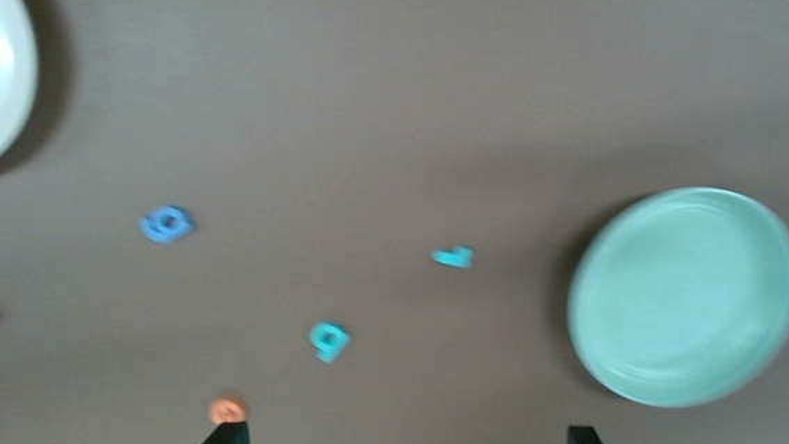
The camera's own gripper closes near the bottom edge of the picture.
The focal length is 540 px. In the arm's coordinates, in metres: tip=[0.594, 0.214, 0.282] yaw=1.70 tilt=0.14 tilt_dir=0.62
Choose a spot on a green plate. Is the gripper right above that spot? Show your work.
Green plate: at (688, 287)
Spot straight below the gripper: (407, 231)
Error right in the picture ≈ 0.244 m
Error up in the picture ≈ -0.057 m
Picture right, in the arm's axes = (cos(yaw), sin(yaw)) = (cos(1.70), sin(1.70)) = (-0.129, 0.992)
Picture up, in the arm's axes = (-sin(yaw), cos(yaw)) = (-0.992, -0.129)
Move = error right × picture right + error up × picture up = 0.244 × (-0.129, 0.992) + (-0.057) × (-0.992, -0.129) = (0.025, 0.249) m
New position = tip + move = (0.594, 0.214) + (0.025, 0.249) = (0.619, 0.463) m
Length of the move = √(0.025² + 0.249²) = 0.250 m
Lined up (within 0.02 m)? 0.250 ≥ 0.02, so no
